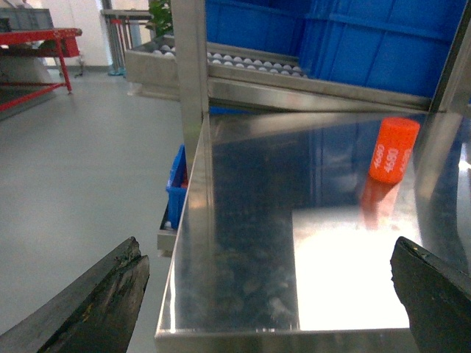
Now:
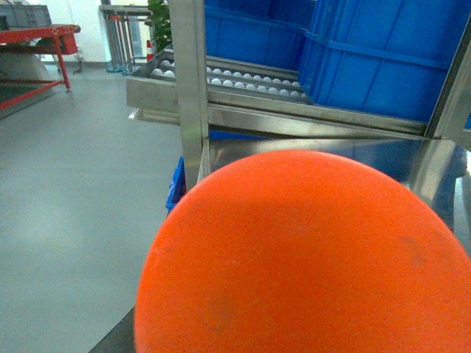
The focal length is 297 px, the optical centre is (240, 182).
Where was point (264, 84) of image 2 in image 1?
[265, 67]
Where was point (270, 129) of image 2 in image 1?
[271, 102]
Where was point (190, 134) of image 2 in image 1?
[190, 108]
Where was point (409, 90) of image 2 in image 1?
[412, 64]
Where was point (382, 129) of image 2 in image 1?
[385, 104]
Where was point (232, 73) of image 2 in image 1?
[232, 57]
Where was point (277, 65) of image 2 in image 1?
[278, 51]
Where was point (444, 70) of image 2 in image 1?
[447, 41]
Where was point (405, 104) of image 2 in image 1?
[409, 80]
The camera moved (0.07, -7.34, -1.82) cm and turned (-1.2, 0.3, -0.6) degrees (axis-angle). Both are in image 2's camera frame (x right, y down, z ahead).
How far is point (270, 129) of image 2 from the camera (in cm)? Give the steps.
In image 1: (271, 102)
Lens distortion: small
Corrected for the turn = (271, 102) rotated by (1.2, -0.3, 0.6) degrees = (270, 96)
Parallax in y = 96 − 129 = -33 px
Pixels from centre = 96 − 182 = -86 px
Depth = (focal length × move down − pixels from centre × move ahead) / parallax = (297 × (-7.34) − (-86) × (-1.82)) / (-33) = (-2179.98 − 156.52) / (-33) = -2336.5 / (-33) = 70.8 cm
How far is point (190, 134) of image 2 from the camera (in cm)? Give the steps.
In image 1: (190, 108)
Lens distortion: small
Corrected for the turn = (190, 108) rotated by (1.2, -0.3, 0.6) degrees = (189, 101)
Parallax in y = 101 − 134 = -33 px
Pixels from centre = 101 − 182 = -81 px
Depth = (focal length × move down − pixels from centre × move ahead) / parallax = (297 × (-7.34) − (-81) × (-1.82)) / (-33) = (-2179.98 − 147.42) / (-33) = -2327.4 / (-33) = 70.5 cm
